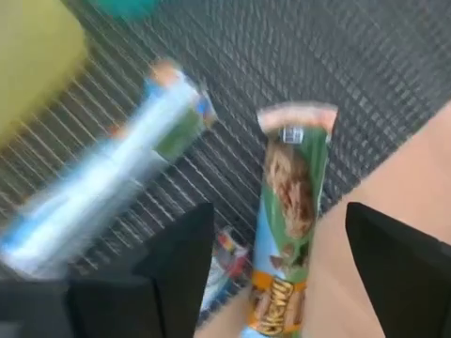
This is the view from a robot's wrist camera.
Query: Which direction should the white-silver bar at (108, 192) be nudged, left or right, to bring it sideways toward the green-and-orange bar at (290, 211) in the picture?
(A) left (B) right
Result: B
Query: Split the photo with one vertical cut so the white-silver bar at (108, 192) and the green-and-orange bar at (290, 211) land in different parts: is the green-and-orange bar at (290, 211) in the right or left part?
(A) left (B) right
Result: B
